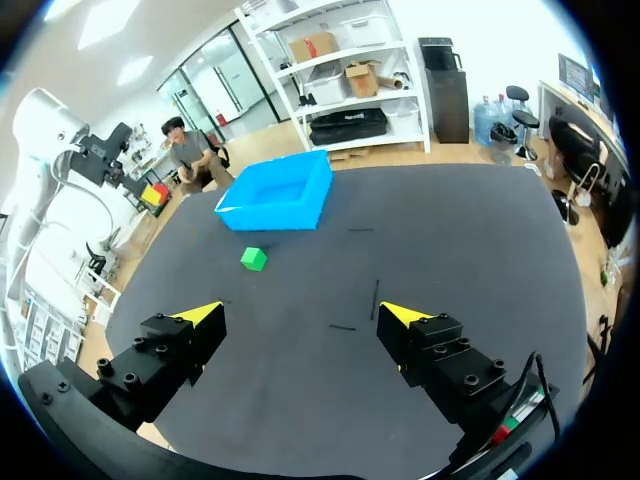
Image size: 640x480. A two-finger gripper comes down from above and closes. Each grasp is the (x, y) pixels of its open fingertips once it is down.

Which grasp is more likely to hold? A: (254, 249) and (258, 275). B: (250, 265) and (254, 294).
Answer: A

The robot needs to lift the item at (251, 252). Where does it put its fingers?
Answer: [[238, 270], [275, 249]]

